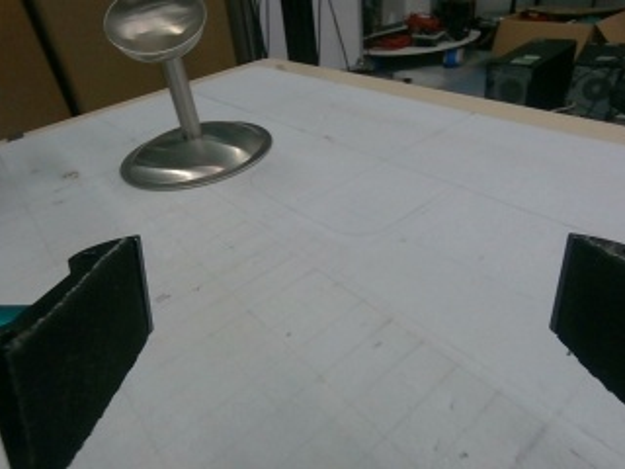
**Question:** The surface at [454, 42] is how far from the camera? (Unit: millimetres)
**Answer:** 2746mm

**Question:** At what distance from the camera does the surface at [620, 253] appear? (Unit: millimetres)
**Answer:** 80mm

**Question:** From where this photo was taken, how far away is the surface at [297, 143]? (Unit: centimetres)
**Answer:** 40.2cm

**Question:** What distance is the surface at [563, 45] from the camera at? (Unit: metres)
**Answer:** 1.610m

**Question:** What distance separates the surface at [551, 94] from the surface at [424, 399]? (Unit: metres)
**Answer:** 1.794m

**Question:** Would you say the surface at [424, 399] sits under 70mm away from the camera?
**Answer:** no

